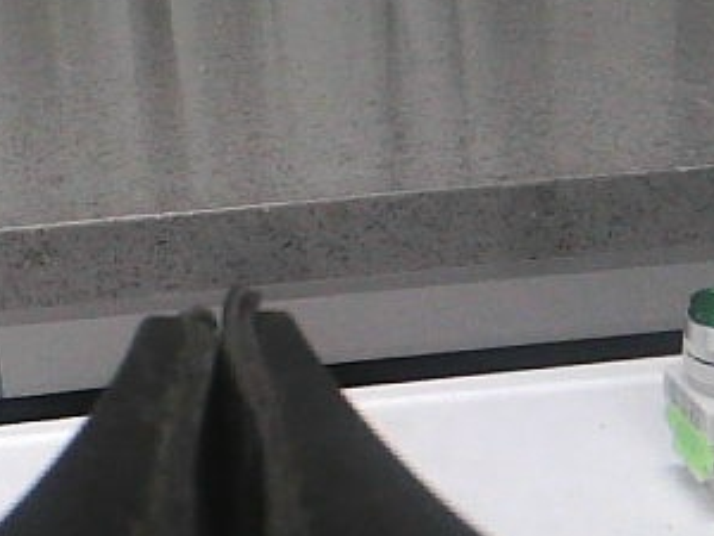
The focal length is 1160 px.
<question>How far off is the surface at (648, 527) from the surface at (24, 275)? Give it in centimetres. Leave out the unit.</question>
<answer>27.1</answer>
<question>How far into the scene is the surface at (24, 275), counting from the camera? Give it in centimetres. Leave out the unit.</question>
<answer>50.8</answer>
<question>Range to the surface at (641, 203)? Give it in centimetres. Leave out the unit.</question>
<answer>54.7</answer>
<question>Depth of the surface at (648, 527) from the viewer? Give it in centimetres. Leave out the unit.</question>
<answer>46.7</answer>
<question>Quick one: depth of the surface at (662, 322)? Give it in centimetres. Leave out the unit.</question>
<answer>59.3</answer>
<question>How far is the surface at (536, 372) from where the picture was taken? Give it in centimetres. Leave out the unit.</question>
<answer>57.7</answer>
<question>How far into the scene is the surface at (510, 372), counting from the camera? Give it in centimetres. Leave out the unit.</question>
<answer>58.3</answer>
